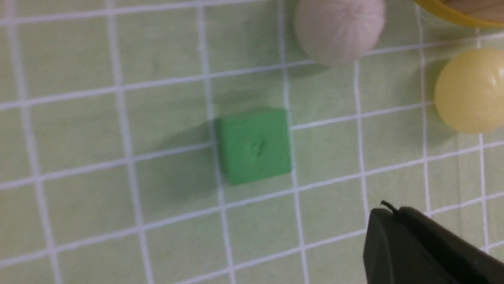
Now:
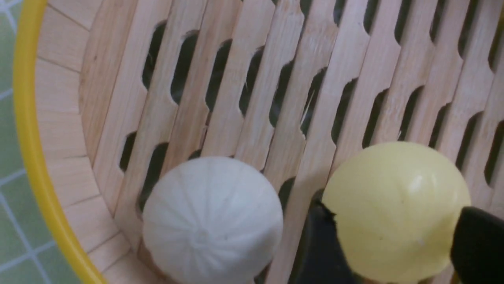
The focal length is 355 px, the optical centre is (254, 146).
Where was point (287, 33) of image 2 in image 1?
out of view
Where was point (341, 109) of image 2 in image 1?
out of view
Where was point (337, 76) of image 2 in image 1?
out of view
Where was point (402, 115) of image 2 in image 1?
out of view
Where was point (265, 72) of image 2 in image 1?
out of view
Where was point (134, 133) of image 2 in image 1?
out of view
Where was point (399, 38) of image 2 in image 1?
out of view
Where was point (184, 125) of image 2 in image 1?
out of view
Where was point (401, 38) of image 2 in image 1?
out of view
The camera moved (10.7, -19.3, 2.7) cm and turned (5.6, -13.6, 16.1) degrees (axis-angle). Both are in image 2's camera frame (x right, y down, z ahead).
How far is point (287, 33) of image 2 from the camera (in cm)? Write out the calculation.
Match in image 1: out of view, so can't triangulate
Depth ≈ 15.1 cm
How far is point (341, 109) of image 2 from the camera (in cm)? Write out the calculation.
Match in image 1: out of view, so can't triangulate
Depth ≈ 15.3 cm
